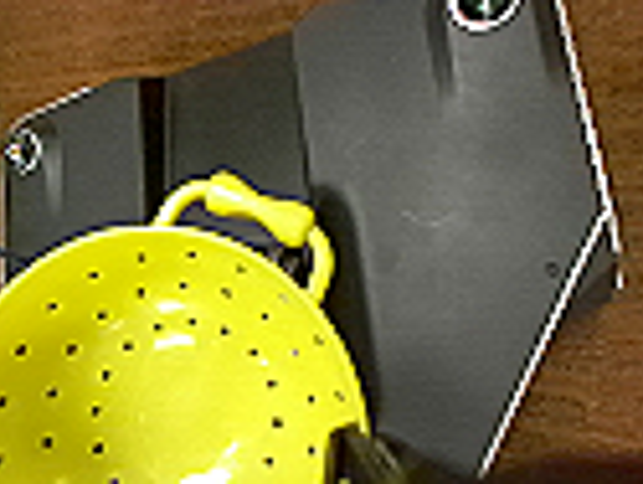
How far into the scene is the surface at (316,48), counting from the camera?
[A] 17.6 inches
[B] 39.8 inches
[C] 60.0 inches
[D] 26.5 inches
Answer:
A
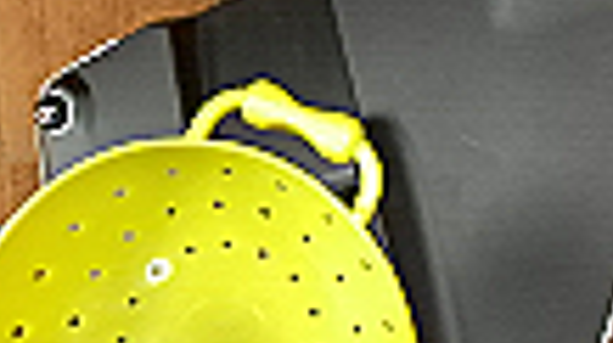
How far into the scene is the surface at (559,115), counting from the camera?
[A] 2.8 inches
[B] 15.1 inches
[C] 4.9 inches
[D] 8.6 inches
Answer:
B
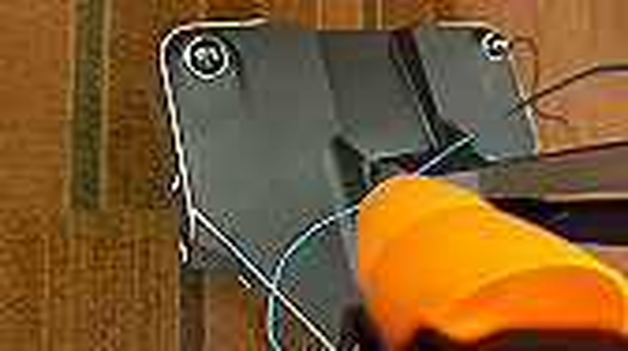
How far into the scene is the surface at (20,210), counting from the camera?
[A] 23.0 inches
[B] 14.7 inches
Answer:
A
